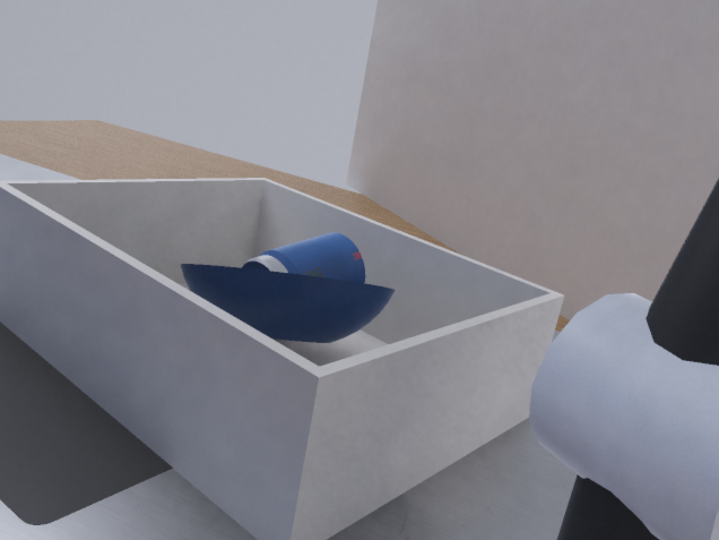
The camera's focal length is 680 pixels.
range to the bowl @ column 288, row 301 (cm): 50.5
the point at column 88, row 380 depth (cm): 52.9
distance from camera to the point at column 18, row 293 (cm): 59.2
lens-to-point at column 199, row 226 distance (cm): 76.7
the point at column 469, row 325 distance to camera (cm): 47.2
